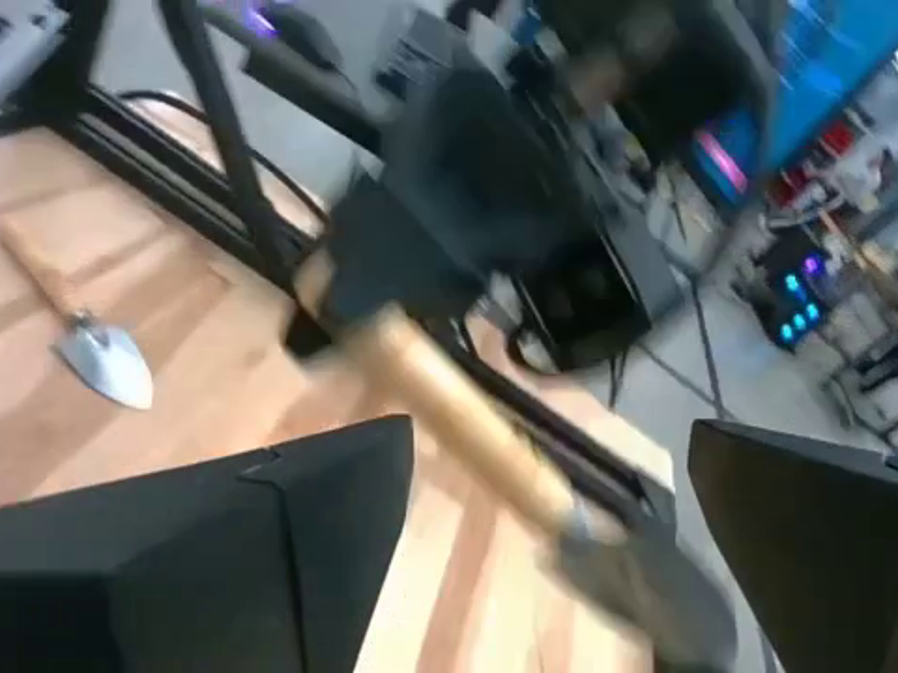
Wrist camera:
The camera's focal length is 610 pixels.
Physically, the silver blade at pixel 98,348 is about 0.07 m in length.
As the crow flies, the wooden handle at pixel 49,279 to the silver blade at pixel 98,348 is 0.07 m.
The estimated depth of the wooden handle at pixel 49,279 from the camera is 0.44 m.
